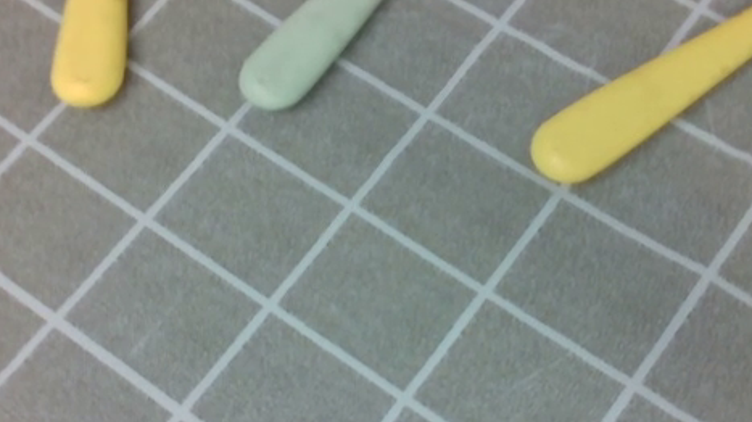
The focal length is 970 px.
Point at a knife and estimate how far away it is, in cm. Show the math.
Position in the image: (90, 8)
Edge pixels: (63, 5), (127, 14)
Size in the image = √((127 - 63)² + (14 - 5)²) = 65 px
True size ≈ 2.0 cm
Depth = focal length · true size / size in the image = 970 · 2.0 / 65 = 29.8 cm
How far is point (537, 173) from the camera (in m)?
0.283
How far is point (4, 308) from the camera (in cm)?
27.7
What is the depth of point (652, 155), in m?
0.283
